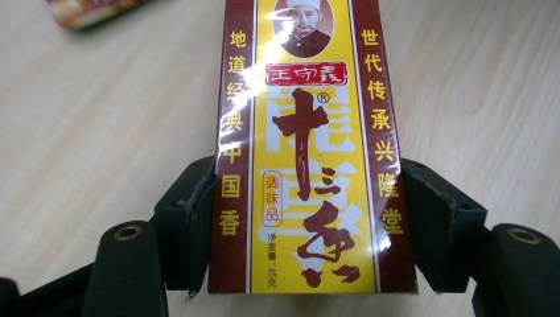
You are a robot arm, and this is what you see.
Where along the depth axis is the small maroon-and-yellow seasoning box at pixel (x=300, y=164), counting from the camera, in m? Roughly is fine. Approximately 0.08 metres.
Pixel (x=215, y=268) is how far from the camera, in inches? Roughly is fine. Approximately 3 inches.
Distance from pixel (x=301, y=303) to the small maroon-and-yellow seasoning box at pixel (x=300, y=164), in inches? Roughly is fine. Approximately 2 inches.
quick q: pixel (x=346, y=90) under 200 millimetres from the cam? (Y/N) Y.
